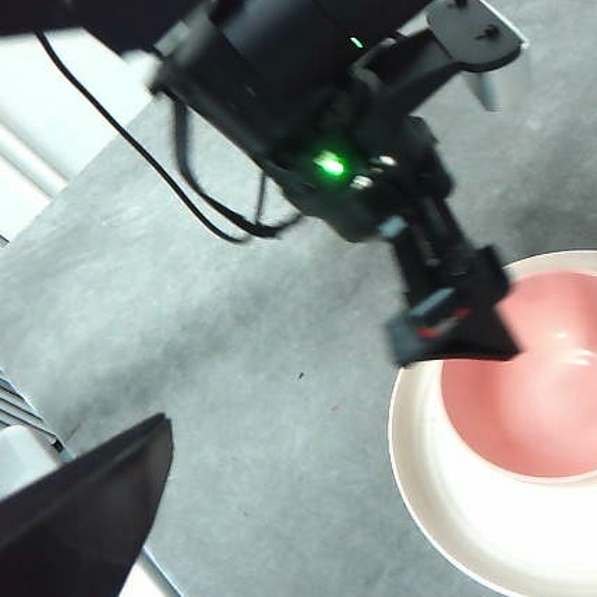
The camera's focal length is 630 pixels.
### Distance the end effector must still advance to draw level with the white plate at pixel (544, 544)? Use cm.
roughly 14.9 centimetres

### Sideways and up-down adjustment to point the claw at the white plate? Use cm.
right 7.9 centimetres / down 17.2 centimetres

